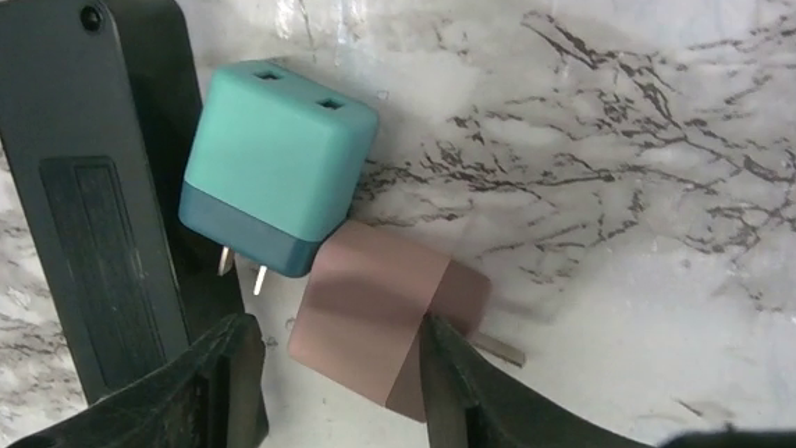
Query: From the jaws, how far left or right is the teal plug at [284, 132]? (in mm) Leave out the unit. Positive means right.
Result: -13
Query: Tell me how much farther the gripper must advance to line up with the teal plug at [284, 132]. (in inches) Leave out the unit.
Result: 1.4
